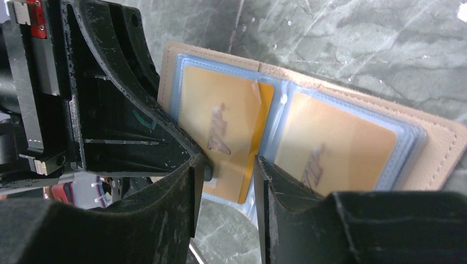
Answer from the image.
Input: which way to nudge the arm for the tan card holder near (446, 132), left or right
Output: Right.
